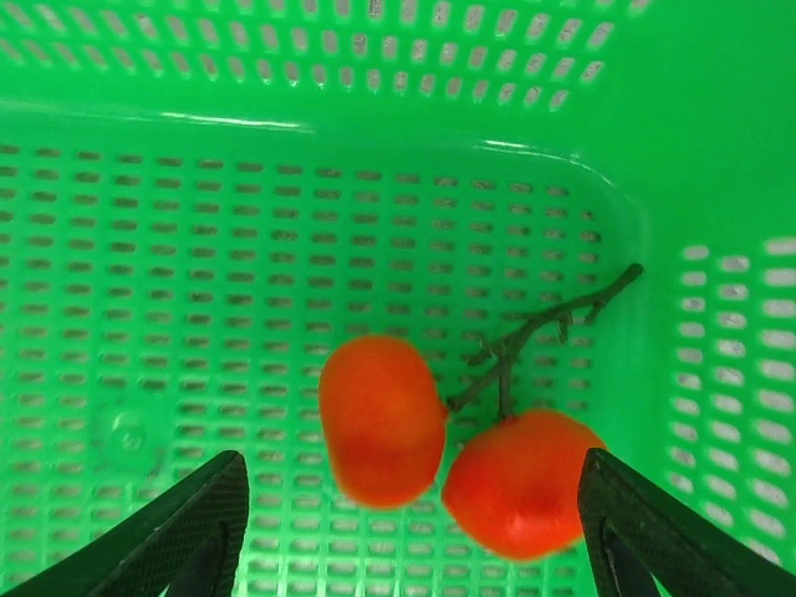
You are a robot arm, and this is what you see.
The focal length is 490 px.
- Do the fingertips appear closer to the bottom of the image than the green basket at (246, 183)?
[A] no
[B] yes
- [B] yes
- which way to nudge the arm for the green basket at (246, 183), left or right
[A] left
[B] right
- [A] left
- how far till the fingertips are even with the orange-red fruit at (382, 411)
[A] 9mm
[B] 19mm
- [B] 19mm
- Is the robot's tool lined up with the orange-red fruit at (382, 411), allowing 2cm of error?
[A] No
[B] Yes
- [B] Yes
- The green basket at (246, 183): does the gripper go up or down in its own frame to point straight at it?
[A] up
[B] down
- [A] up
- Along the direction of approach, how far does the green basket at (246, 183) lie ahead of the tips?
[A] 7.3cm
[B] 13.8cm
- [A] 7.3cm
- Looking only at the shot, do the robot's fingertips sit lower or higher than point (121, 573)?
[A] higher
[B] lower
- [A] higher
